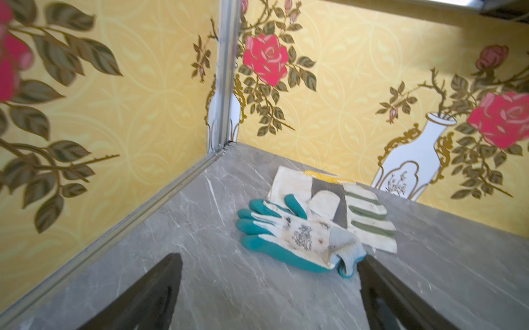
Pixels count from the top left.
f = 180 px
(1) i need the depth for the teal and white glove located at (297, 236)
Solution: 305 millimeters
